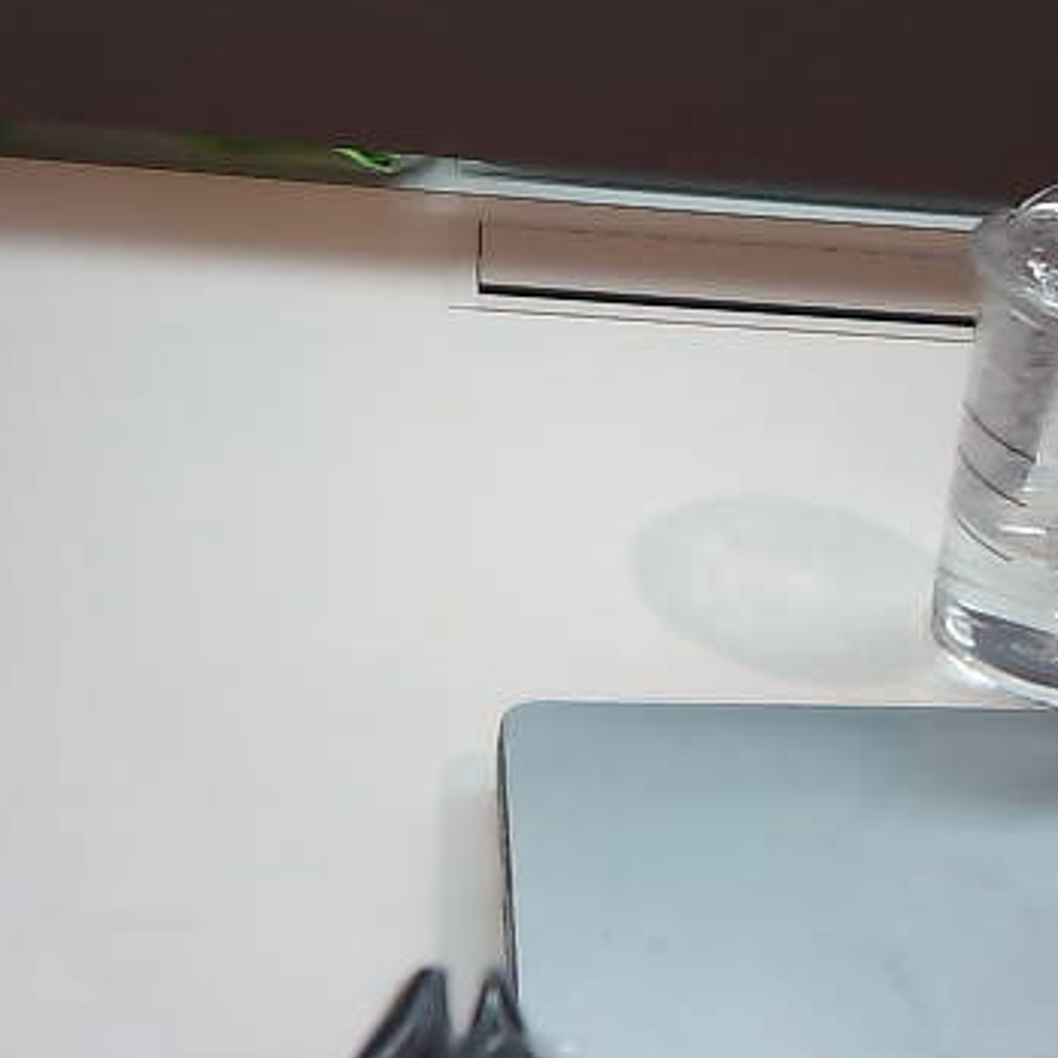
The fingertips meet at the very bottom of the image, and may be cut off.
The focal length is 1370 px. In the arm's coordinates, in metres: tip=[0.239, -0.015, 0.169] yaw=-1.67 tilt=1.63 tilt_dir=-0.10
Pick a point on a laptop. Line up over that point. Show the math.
Laptop: at (995, 956)
Going straight down, the gripper lands: below the image
Gap right in the image ≈ 0.100 m
Gap up in the image ≈ 0.139 m
Image right, in the arm's axes = (cos(yaw), sin(yaw)) = (cos(-1.67), sin(-1.67)) = (-0.099, -0.995)
Image up, in the arm's axes = (-sin(yaw), cos(yaw)) = (0.995, -0.099)
Move = gap right × image right + gap up × image up = 0.100 × (-0.099, -0.995) + 0.139 × (0.995, -0.099) = (0.128, -0.113) m
Target = tip + move = (0.239, -0.015) + (0.128, -0.113) = (0.367, -0.128) m
Length of the move = √(0.128² + (-0.113)²) = 0.171 m
Lined up before moving (within 0.02 m)? 0.171 ≥ 0.02, so no
